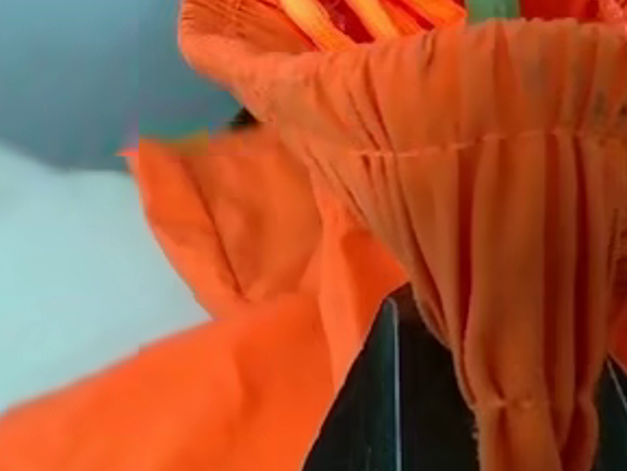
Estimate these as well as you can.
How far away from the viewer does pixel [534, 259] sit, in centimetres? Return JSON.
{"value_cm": 6.1}

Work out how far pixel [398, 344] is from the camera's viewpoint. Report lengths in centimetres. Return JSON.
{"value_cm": 7.0}

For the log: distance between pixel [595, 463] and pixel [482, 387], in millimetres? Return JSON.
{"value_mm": 10}

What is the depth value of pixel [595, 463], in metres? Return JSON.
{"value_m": 0.062}

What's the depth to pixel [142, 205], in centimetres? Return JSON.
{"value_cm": 41.9}

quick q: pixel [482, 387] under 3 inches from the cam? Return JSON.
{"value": true}

